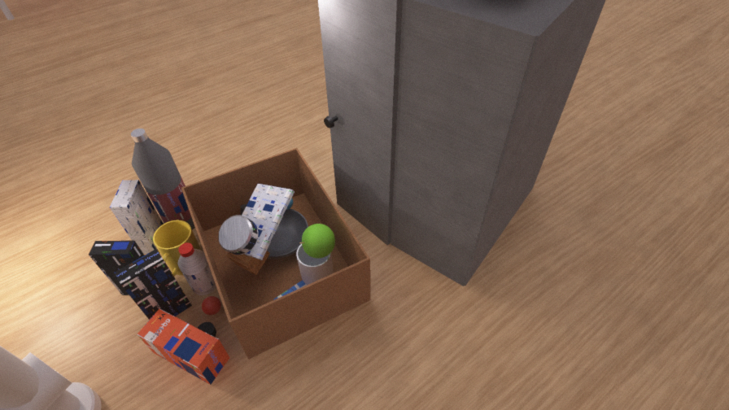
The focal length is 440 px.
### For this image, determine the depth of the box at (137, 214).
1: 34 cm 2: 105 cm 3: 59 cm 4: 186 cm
2

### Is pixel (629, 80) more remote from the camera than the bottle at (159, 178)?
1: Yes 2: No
1

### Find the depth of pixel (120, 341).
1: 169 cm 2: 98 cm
2

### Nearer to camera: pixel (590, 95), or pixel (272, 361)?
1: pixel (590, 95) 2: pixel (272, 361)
2

